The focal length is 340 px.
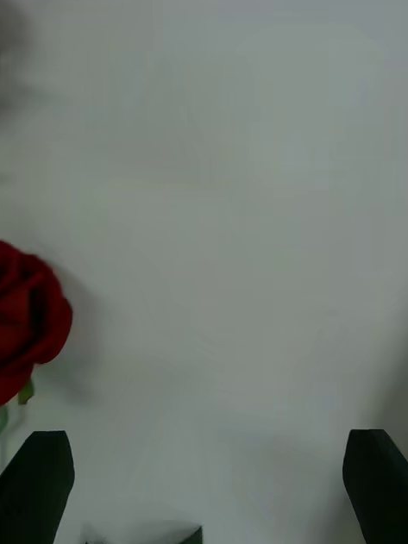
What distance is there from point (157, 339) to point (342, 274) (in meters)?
0.119

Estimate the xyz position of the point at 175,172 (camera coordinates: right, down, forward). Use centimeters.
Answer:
(-1.6, -5.7, 19.4)

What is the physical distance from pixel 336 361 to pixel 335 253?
6.6 centimetres

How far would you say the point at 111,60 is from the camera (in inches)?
7.33

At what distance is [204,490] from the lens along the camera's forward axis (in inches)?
9.30

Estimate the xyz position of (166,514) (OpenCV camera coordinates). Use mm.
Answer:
(-27, 178, 245)

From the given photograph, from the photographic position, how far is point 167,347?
0.217 meters

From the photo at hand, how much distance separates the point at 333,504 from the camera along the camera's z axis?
225 mm

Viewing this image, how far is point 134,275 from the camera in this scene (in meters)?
0.210

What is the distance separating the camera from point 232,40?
0.176 m

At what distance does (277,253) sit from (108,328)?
0.117m

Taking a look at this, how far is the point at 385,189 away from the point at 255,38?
0.343 ft

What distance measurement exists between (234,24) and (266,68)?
2.8 centimetres

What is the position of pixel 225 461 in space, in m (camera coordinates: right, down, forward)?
(0.015, 0.129, 0.229)

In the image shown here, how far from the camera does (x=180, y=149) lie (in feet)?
0.628

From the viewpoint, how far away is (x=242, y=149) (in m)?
0.187

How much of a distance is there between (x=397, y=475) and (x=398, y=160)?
155 millimetres

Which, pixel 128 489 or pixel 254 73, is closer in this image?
pixel 254 73

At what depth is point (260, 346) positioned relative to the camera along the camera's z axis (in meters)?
0.209
